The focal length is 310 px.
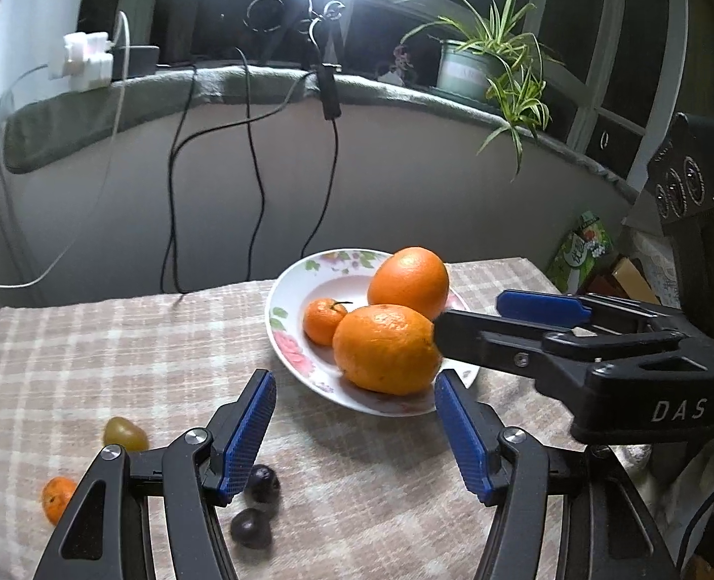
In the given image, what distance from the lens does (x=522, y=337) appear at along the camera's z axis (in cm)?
9.6

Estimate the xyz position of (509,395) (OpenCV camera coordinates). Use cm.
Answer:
(13.7, 9.4, 24.5)

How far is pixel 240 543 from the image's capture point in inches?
4.64

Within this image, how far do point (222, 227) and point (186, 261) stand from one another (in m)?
0.072

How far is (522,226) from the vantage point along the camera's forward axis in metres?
0.613

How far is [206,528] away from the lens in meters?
0.043

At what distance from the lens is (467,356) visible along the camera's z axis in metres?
0.111

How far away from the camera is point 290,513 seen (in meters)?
0.149

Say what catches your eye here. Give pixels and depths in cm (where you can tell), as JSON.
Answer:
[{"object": "green fruit", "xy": [125, 434], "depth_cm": 13.4}, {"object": "small orange fruit", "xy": [58, 500]}, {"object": "white flowered plate", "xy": [281, 333], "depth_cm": 22.0}, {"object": "green packet", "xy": [580, 254], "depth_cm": 66.5}, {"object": "potted plant", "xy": [493, 69], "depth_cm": 38.3}]

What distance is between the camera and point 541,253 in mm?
710

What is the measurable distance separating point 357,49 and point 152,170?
35.60 inches

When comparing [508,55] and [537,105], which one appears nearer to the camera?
[537,105]

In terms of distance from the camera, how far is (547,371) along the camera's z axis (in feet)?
0.259

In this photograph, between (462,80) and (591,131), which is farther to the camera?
(591,131)

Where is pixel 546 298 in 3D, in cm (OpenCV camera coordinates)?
(10.9, 0.4, 15.7)

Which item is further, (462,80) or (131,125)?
(462,80)

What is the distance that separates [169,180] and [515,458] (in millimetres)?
384

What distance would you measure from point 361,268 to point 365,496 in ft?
0.676
